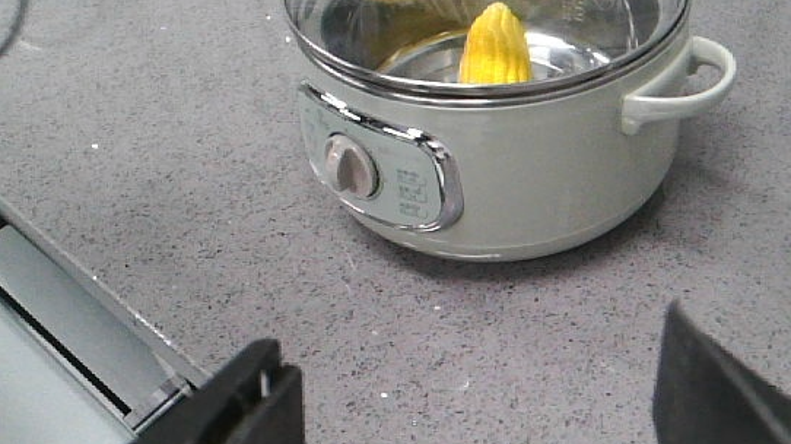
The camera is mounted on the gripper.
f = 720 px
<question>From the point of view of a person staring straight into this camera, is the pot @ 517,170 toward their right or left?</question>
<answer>Left.</answer>
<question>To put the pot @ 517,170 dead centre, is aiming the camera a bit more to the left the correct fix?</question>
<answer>No.</answer>
